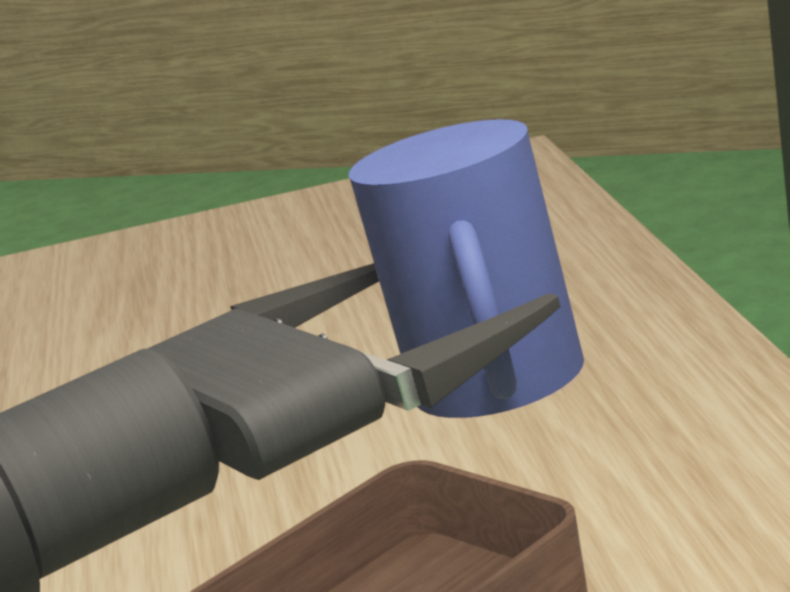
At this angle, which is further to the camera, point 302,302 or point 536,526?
point 536,526

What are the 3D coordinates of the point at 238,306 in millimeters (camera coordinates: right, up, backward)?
(-62, -4, -650)

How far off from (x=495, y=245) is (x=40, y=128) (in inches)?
154.56

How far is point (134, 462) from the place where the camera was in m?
0.533

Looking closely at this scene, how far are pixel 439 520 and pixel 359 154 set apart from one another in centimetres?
302.5

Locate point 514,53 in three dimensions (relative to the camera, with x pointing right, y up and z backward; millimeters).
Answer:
(273, 552, -3747)

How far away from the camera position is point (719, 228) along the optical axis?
320.2cm

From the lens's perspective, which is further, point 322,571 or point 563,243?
point 563,243

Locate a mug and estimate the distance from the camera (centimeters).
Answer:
(463, 229), 58.6 centimeters

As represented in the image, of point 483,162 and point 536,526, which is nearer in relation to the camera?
point 483,162

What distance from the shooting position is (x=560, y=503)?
949 mm

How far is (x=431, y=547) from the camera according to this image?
102.8cm

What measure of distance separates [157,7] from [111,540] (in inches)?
144.09

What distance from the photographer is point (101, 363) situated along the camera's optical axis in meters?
1.427

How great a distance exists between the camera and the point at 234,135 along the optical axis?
414.2cm

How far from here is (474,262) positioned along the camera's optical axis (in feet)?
1.887

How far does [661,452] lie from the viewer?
1.096 metres

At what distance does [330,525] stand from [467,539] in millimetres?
90
